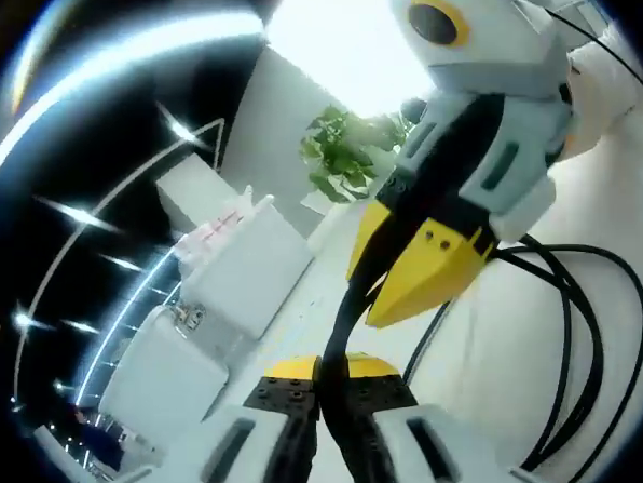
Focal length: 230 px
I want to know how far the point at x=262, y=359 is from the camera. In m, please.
0.440 m
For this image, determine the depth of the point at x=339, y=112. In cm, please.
64.6 cm
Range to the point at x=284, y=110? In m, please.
2.446 m
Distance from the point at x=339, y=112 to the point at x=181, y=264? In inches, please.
25.7 in
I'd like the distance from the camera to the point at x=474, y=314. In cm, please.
13.4 cm
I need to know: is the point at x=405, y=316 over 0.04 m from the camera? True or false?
true
